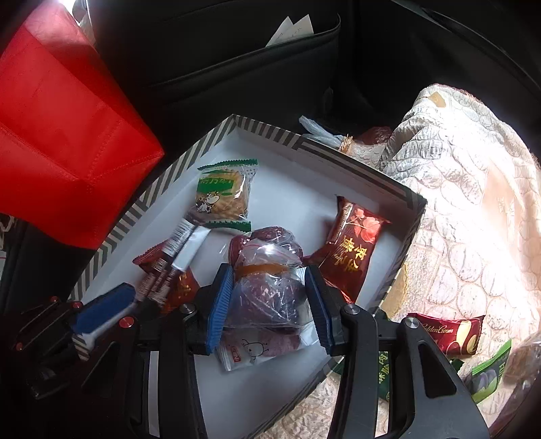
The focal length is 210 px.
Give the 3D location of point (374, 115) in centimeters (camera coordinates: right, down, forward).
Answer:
(34.0, -33.3, 53.7)

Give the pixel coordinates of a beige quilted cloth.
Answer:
(473, 203)

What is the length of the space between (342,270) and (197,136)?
21.7cm

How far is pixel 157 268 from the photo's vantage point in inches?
5.87

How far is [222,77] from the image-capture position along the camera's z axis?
19.1 cm

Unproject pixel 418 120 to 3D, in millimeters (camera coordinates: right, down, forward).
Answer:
(215, -142, 212)

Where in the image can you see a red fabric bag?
(57, 135)

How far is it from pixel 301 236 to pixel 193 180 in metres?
0.141

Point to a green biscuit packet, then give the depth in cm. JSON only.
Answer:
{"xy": [222, 196], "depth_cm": 17.9}

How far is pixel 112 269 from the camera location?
19.1cm

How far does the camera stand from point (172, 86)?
0.548 feet

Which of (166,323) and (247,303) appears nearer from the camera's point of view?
(166,323)

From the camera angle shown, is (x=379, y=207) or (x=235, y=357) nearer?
(x=235, y=357)

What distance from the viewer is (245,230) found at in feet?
0.578

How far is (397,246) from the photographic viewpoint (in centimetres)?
14.4

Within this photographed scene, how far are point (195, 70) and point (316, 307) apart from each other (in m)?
0.239

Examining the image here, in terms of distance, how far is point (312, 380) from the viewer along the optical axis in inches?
3.88

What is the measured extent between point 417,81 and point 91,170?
2.217 ft

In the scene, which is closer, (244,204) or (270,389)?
(270,389)

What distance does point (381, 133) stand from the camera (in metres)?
0.505
